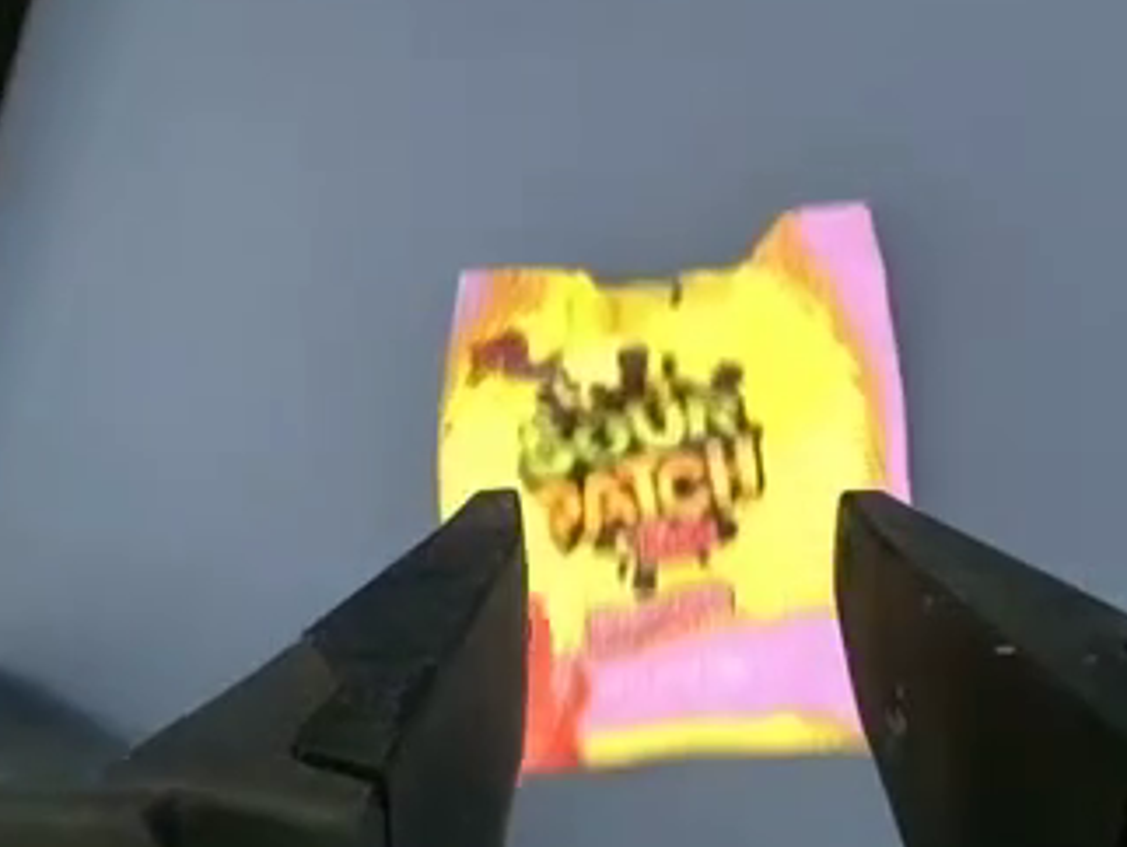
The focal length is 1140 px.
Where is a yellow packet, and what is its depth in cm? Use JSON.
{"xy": [684, 404], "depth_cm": 16.5}
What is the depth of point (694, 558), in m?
0.169
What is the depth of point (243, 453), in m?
0.199
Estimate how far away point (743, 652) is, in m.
0.171
